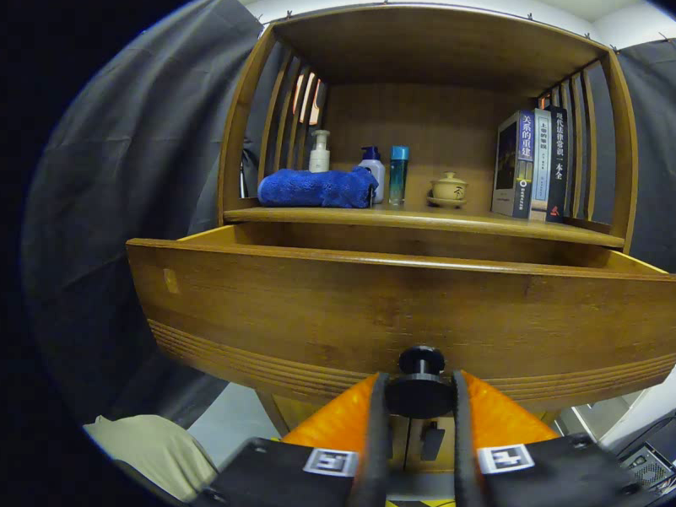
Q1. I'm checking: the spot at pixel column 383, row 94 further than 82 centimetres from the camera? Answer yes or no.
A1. No.

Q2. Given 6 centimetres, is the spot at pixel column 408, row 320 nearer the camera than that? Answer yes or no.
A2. No.

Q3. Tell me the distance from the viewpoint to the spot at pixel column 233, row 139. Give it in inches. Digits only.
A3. 13.4

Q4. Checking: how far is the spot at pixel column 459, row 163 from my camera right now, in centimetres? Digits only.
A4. 57.3

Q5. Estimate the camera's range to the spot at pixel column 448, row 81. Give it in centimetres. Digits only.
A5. 50.6

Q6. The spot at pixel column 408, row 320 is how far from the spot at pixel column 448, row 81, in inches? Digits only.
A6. 26.3

